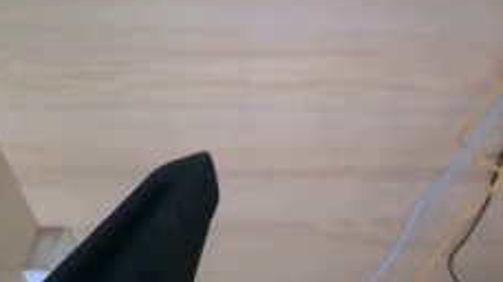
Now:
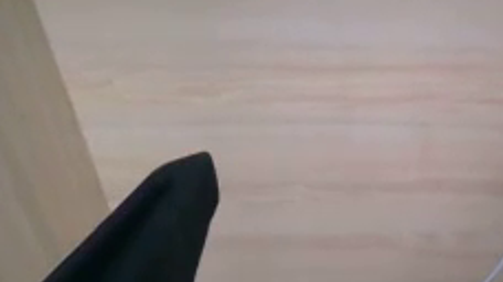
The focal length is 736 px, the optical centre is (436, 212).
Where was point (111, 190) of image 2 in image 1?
[23, 176]
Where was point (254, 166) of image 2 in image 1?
[160, 150]
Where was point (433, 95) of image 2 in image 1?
[328, 79]
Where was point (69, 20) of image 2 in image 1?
out of view
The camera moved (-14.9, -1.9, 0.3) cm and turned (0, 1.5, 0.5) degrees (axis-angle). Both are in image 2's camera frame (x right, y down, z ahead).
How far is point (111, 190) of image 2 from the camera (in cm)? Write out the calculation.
In image 1: (23, 176)
Lens distortion: small
Without the rotation = (23, 176) rotated by (0, -1.5, -0.5) degrees = (-3, 179)
Disparity in x = -3 - 111 = -114 px
Pixels from centre = -3 - 436 = -439 px
Depth = (focal length * move right - pixels from centre * move ahead) / disparity = (736 * (-14.9) - (-439) * 0.3) / (-114) = (-10966.4 - (-131.7)) / (-114) = -10834.7 / (-114) = 95.0 cm
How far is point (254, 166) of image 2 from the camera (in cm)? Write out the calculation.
In image 1: (160, 150)
Lens distortion: small
Without the rotation = (160, 150) rotated by (0, -1.5, -0.5) degrees = (137, 152)
Disparity in x = 137 - 254 = -117 px
Pixels from centre = 137 - 436 = -299 px
Depth = (focal length * move right - pixels from centre * move ahead) / disparity = (736 * (-14.9) - (-299) * 0.3) / (-117) = (-10966.4 - (-89.7)) / (-117) = -10876.7 / (-117) = 93.0 cm
